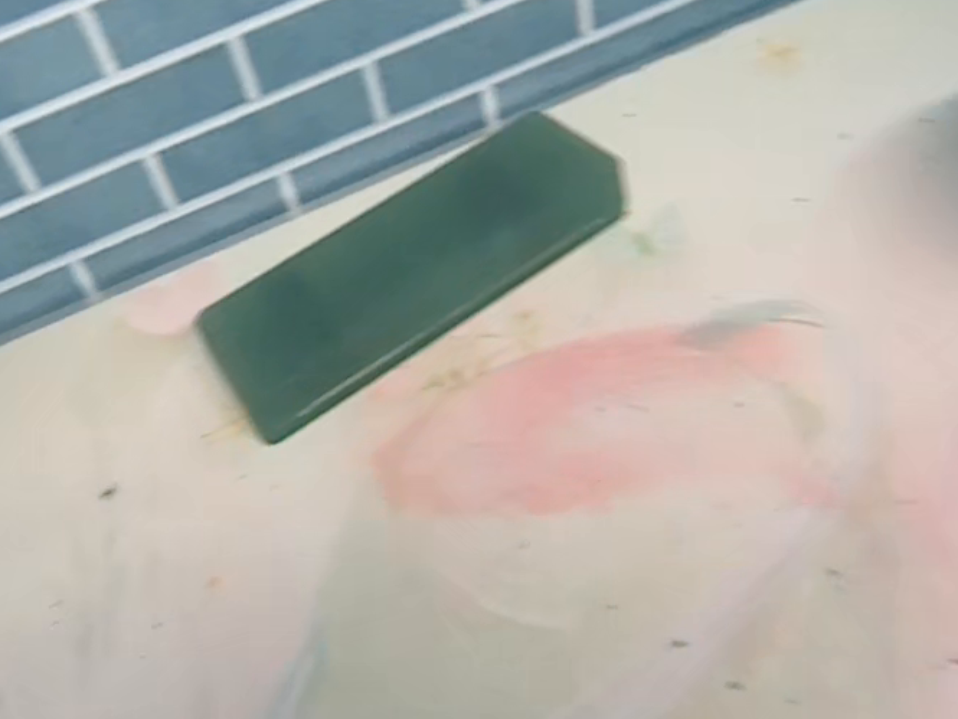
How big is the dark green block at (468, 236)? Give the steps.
Actual size ≈ 20.5 cm
Edges: (229, 383), (606, 153)
Apparent size = sqrt((606 - 229)^2 + (383 - 153)^2) = 442 px
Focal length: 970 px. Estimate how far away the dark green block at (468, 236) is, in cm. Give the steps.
Depth = focal length * actual size / apparent size = 970 * 20.5 / 442 = 45.0 cm
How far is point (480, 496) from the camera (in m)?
0.362
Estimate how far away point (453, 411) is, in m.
0.396
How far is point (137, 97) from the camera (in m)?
0.483
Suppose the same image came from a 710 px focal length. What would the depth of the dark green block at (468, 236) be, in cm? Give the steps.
Depth = focal length * actual size / apparent size = 710 * 20.5 / 442 = 32.9 cm
